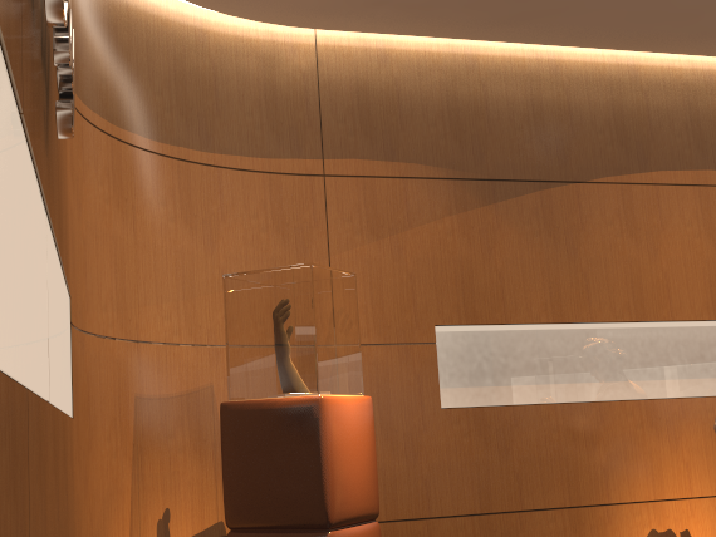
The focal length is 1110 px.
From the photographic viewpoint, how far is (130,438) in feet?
14.3

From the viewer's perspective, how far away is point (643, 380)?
5984 mm

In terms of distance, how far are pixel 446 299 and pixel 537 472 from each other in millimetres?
965

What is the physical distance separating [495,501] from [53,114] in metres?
3.53

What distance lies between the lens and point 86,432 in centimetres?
393

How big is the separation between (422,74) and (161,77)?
1486 millimetres

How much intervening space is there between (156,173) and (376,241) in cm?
124

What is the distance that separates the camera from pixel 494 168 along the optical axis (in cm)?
583

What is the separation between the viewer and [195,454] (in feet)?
15.6

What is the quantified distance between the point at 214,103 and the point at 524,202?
1.74 m

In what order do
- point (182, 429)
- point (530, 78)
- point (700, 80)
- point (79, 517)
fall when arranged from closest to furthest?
point (79, 517), point (182, 429), point (530, 78), point (700, 80)

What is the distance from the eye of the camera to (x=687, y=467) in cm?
600

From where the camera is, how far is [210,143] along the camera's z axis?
16.7 feet

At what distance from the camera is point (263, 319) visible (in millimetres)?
4296

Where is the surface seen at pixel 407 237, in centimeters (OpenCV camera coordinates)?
(24, -15, 557)

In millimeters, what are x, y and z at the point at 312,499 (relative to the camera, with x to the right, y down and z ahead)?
(-169, 846, 4086)

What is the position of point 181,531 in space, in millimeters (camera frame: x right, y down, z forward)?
(-736, 1100, 4623)

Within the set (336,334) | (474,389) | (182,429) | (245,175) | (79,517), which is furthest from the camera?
(474,389)

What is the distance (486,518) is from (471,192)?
1.62 meters

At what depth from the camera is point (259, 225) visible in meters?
5.22

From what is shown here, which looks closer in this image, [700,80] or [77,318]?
[77,318]

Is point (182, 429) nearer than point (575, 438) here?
Yes

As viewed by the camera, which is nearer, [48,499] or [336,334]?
[48,499]
